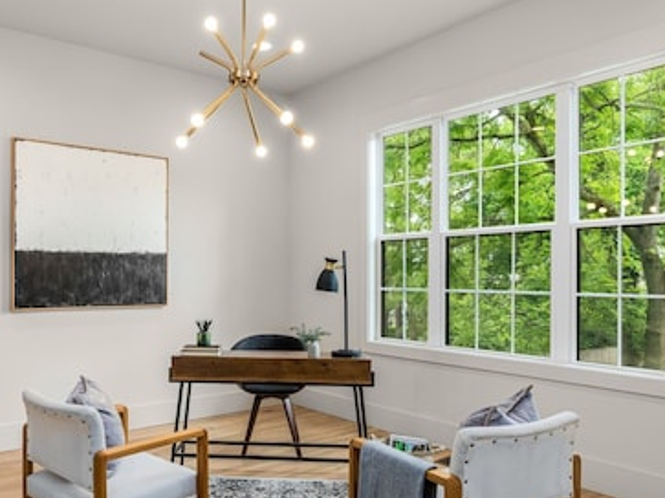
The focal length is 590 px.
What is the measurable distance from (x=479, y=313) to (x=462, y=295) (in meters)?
0.18

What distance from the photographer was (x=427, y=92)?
177 inches

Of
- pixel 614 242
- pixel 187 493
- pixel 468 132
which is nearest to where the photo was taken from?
pixel 187 493

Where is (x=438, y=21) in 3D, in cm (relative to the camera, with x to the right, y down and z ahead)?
(68, -152, 423)

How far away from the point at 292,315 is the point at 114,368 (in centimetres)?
178

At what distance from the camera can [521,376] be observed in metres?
3.91

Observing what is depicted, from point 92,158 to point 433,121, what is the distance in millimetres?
2523

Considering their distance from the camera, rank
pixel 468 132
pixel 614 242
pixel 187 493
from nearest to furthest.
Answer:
pixel 187 493 < pixel 614 242 < pixel 468 132

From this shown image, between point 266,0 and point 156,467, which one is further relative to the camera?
point 266,0

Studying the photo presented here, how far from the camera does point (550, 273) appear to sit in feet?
12.7

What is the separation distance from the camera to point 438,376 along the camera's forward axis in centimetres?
433

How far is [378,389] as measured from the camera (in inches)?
186

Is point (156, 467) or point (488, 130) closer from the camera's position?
point (156, 467)

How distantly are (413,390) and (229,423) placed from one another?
1.46 meters

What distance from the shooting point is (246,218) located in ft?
17.1

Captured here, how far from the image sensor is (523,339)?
13.1 ft

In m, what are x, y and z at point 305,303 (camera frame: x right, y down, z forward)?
(-0.27, 0.50, 5.35)

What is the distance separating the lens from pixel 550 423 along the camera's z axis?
201 cm

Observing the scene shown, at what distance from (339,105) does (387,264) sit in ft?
4.67

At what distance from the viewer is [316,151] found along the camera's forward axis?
5.34 metres

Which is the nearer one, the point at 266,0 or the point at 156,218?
the point at 266,0

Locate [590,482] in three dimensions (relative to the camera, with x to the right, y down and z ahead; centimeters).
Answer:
(145, 135, 358)

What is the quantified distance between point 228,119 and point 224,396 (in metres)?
2.41
